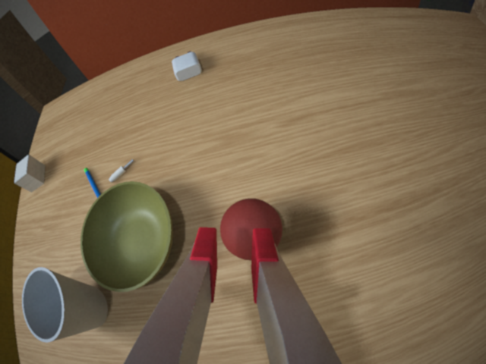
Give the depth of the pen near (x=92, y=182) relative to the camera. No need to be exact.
Depth: 31 centimeters.
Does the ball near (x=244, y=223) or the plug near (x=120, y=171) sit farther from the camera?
It's the plug.
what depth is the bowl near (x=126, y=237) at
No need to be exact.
About 27 centimeters.
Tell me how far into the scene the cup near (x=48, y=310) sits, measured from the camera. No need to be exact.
Roughly 20 centimeters from the viewpoint.
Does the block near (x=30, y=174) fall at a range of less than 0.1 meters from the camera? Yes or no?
No
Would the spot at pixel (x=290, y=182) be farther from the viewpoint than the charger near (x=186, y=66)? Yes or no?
No
